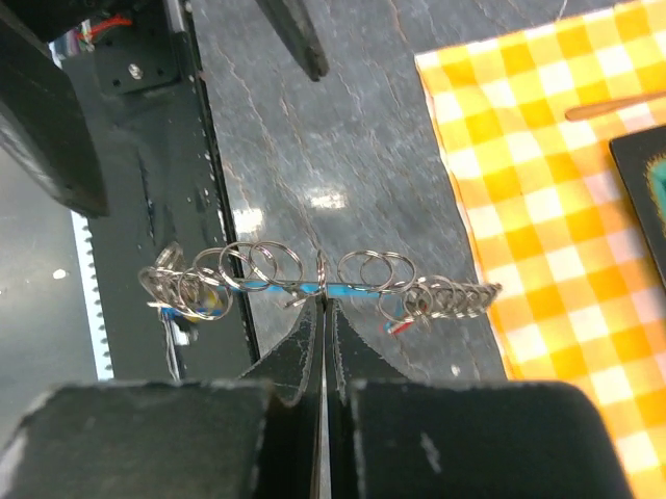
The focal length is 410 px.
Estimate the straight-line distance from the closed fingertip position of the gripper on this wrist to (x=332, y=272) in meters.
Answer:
0.187

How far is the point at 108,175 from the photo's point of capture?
0.351 metres

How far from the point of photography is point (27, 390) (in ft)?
1.087

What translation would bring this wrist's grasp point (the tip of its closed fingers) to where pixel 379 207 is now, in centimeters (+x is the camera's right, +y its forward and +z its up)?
(4.2, 19.3, 5.7)

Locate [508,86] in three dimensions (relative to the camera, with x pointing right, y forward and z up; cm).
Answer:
(15.1, 34.5, 14.0)

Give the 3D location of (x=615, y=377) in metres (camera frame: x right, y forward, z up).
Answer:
(0.220, 0.311, -0.099)

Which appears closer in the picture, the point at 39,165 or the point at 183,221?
the point at 39,165

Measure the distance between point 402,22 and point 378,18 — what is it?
0.072ft

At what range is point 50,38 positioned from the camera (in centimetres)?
13.6

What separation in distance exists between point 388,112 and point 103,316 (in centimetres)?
29.6

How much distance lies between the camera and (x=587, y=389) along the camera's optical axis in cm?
31.1

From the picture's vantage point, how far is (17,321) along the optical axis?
0.339 metres

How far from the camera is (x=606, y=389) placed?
1.018ft

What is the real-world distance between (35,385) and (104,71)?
0.903 feet

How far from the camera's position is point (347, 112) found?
35.3cm

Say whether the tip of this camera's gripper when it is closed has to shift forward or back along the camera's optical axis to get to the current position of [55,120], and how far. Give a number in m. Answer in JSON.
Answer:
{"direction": "back", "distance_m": 0.048}

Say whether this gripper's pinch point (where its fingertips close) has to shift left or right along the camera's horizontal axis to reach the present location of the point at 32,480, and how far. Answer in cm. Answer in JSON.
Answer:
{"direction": "left", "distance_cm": 2.0}

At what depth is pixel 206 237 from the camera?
1.127 feet

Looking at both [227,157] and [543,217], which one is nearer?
[543,217]

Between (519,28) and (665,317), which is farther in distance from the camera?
(519,28)

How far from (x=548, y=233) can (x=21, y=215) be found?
44.7 cm

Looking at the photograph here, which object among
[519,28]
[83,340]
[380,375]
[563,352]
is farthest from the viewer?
[519,28]

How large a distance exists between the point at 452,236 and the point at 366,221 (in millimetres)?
71

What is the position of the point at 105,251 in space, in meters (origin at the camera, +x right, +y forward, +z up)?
(-0.191, 0.342, -0.001)

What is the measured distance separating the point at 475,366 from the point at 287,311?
0.156 meters

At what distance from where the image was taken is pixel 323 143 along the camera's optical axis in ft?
1.151

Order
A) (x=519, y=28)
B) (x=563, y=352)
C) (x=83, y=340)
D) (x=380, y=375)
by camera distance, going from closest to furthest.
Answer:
1. (x=380, y=375)
2. (x=563, y=352)
3. (x=83, y=340)
4. (x=519, y=28)
